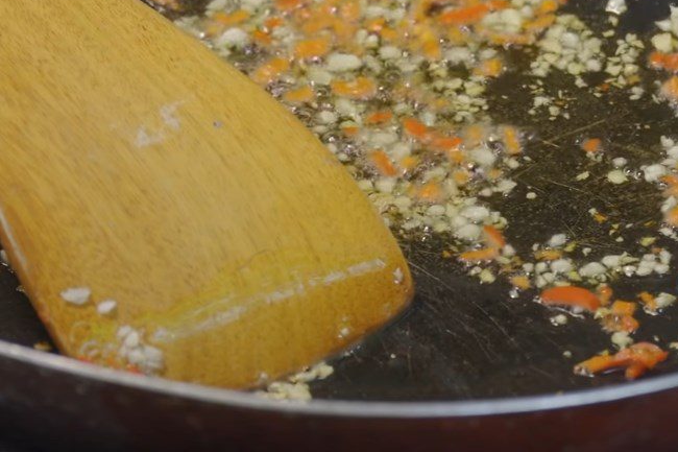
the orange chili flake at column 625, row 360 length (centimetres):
1.7
